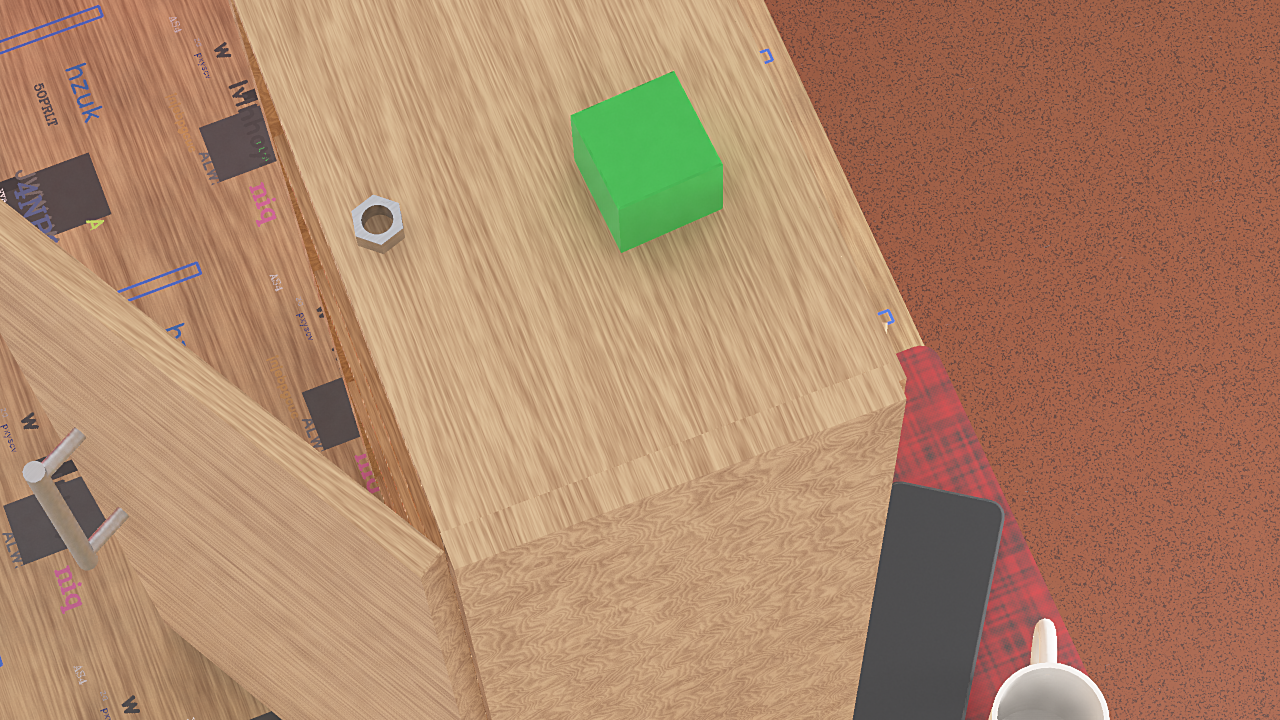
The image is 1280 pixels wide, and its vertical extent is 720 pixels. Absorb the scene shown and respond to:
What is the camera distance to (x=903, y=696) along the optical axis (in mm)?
1922

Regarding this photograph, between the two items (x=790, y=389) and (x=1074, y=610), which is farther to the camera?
(x=1074, y=610)

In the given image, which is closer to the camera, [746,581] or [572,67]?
[572,67]

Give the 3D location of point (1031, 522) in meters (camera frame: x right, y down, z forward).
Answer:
(0.346, 0.144, 2.874)

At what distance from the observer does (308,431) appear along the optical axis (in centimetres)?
199.7

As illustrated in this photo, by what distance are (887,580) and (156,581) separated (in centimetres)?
43.8

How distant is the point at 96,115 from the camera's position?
2075 millimetres

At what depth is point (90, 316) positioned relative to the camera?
4.273 ft

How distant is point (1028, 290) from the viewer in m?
2.952

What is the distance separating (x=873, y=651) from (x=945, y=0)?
4.082ft

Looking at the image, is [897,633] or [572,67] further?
[897,633]

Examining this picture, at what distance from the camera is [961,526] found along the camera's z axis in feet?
6.425

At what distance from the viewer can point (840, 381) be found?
1282mm

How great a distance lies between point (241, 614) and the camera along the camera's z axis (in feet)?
5.543

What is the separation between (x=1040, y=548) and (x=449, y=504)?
5.442 ft

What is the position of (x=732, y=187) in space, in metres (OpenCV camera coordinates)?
(0.037, -0.070, 1.312)

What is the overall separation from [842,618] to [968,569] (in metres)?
0.411

